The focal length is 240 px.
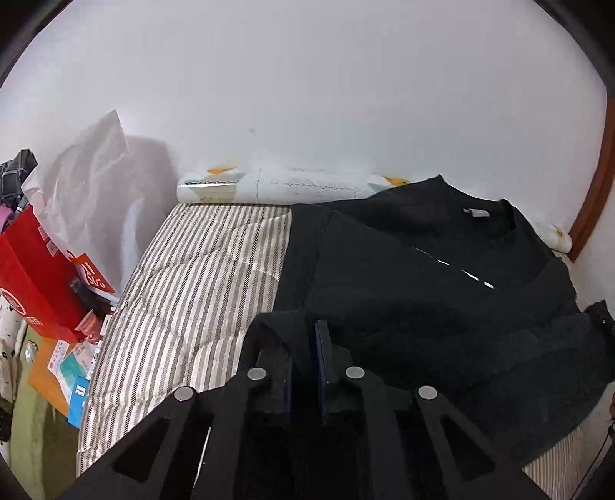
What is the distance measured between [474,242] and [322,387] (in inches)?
11.64

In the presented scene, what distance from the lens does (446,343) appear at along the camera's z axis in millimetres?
150

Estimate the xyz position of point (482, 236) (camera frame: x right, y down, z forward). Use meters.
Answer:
(0.254, -0.045, 0.271)

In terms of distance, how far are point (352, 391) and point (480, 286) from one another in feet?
0.77

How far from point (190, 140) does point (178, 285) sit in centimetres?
22.2

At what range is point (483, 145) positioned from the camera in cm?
27.0

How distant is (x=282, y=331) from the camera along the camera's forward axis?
10.8cm

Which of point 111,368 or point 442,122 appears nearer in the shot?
point 111,368

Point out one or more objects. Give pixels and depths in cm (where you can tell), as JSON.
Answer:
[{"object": "red bag", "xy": [34, 280]}, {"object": "white plastic bag", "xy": [92, 184]}, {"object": "rolled patterned sheet", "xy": [288, 184], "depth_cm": 29.6}, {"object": "striped mattress", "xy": [200, 292], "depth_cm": 21.5}, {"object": "black sweatshirt", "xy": [404, 269], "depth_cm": 20.3}]

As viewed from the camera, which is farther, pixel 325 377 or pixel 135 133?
pixel 135 133

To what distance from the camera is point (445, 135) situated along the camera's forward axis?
10.70 inches

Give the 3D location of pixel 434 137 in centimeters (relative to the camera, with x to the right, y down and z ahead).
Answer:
(19.1, -19.2, 27.6)

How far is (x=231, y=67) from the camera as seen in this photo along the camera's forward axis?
0.22 metres

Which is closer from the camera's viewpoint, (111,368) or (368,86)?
(111,368)

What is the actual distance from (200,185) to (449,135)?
0.37 metres

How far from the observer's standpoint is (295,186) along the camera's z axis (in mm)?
297

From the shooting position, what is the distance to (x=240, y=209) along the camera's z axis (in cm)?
31.2

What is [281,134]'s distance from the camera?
0.953 feet
